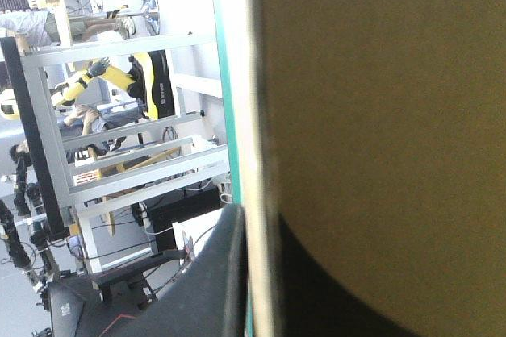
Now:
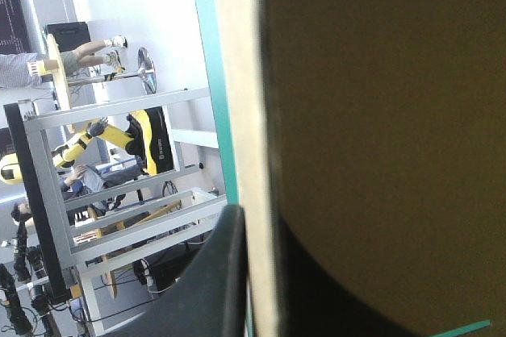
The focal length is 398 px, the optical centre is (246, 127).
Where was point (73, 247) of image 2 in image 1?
[71, 187]
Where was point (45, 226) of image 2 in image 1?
[43, 166]
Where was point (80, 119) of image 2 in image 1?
[81, 58]
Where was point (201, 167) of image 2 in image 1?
[202, 115]
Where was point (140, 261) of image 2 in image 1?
[138, 204]
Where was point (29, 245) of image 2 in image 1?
[28, 181]
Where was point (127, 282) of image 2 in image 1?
[125, 223]
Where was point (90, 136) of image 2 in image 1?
[91, 76]
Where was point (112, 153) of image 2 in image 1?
[113, 94]
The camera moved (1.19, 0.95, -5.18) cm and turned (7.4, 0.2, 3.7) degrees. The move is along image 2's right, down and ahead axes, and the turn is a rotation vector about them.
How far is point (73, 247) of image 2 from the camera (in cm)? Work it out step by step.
In image 1: (71, 187)
Lens distortion: small
Without the rotation = (71, 187) rotated by (-7.4, -0.2, -3.7) degrees = (70, 253)
Parallax in y = 253 - 247 = 6 px, too small to triangulate
Estimated depth ~ 166.3 cm
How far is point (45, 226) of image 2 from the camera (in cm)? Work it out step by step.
In image 1: (43, 166)
Lens distortion: small
Without the rotation = (43, 166) rotated by (-7.4, -0.2, -3.7) degrees = (41, 233)
Parallax in y = 233 - 226 = 7 px, too small to triangulate
Estimated depth ~ 150.1 cm
